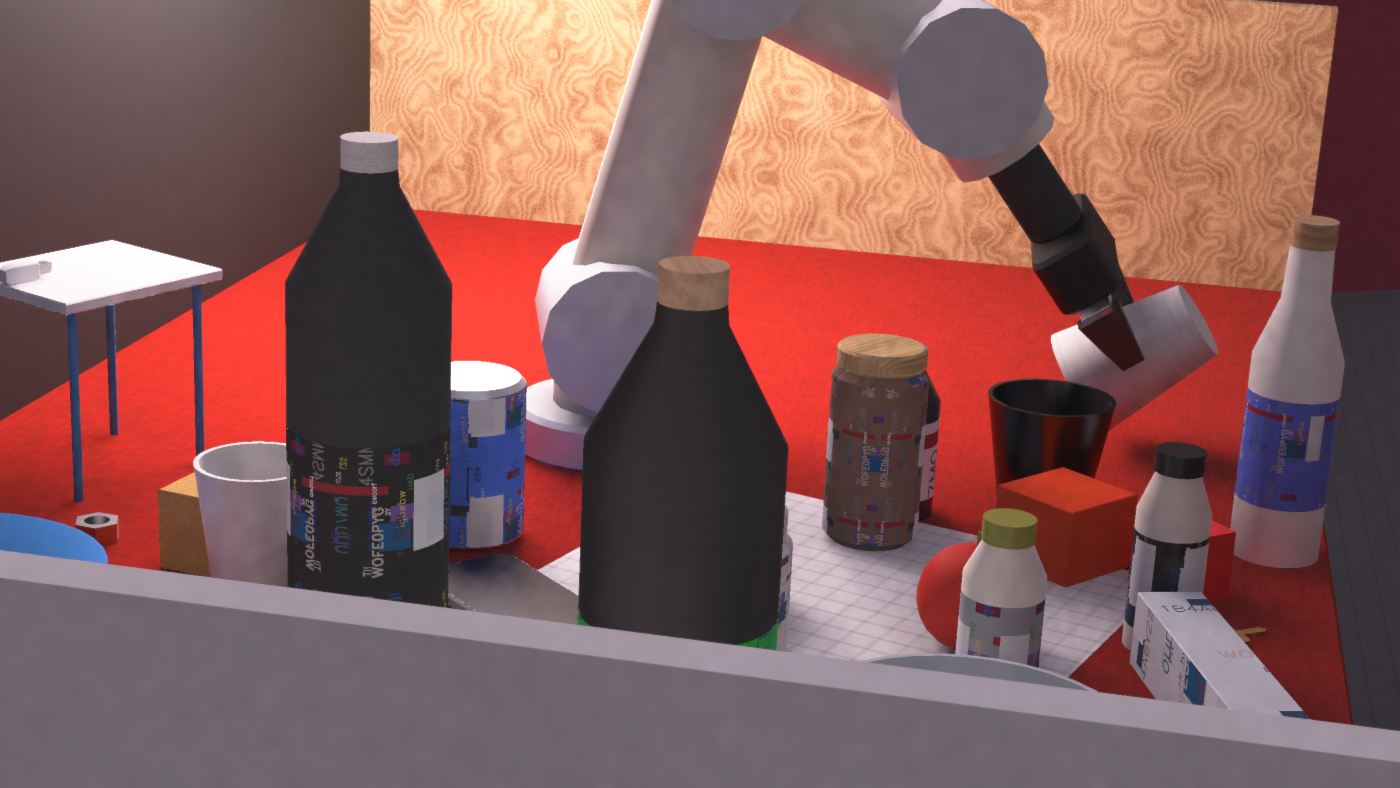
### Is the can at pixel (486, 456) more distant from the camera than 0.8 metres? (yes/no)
Yes

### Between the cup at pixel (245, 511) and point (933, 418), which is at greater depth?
Point (933, 418), by depth.

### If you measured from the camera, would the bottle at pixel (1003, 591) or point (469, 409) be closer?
Looks like the bottle at pixel (1003, 591).

